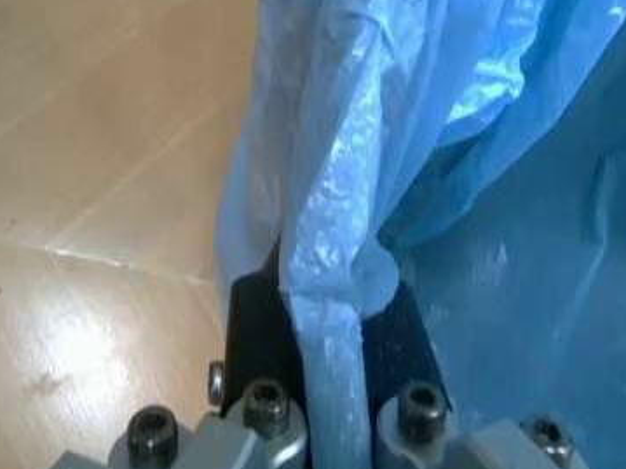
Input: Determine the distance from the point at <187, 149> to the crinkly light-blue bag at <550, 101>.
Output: Around 68.1 cm.
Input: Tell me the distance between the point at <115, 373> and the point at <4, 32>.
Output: roughly 39.7 cm
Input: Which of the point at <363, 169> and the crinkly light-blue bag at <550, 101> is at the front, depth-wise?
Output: That's the point at <363, 169>.
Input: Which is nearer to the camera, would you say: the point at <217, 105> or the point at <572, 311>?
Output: The nearer one is the point at <572, 311>.
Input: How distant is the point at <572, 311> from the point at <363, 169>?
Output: Roughly 15.8 cm.
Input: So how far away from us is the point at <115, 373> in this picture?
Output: Depth: 72.1 cm.
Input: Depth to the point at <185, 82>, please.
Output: I'd say 83.1 cm.
